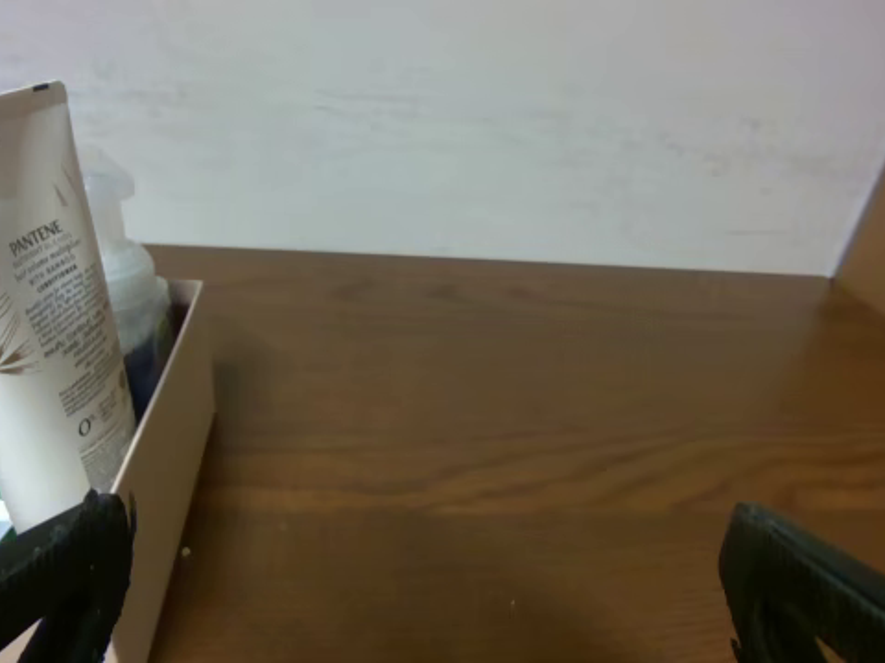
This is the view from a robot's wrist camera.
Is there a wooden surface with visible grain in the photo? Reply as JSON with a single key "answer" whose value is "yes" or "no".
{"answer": "yes"}
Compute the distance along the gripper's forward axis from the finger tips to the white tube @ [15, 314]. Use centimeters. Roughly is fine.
Close to 9 centimetres.
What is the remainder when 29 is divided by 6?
It is 5
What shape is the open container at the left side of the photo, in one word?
Rectangular
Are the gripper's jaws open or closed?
Wide open
